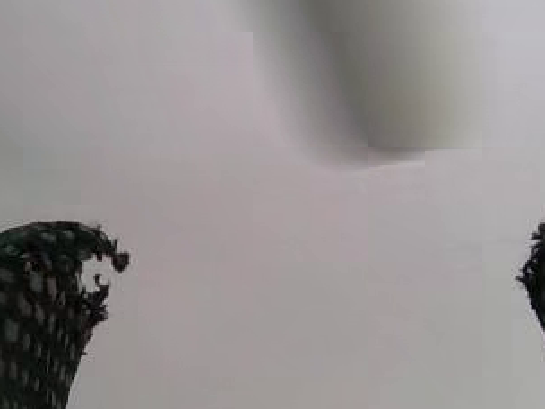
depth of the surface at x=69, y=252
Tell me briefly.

8.8 centimeters.

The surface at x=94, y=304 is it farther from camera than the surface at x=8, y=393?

yes

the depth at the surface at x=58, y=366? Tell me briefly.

That's 8.1 centimeters.

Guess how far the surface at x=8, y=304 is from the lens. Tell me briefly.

It's roughly 7.4 centimeters from the lens.

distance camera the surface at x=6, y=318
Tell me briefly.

Somewhere near 7.3 centimeters.

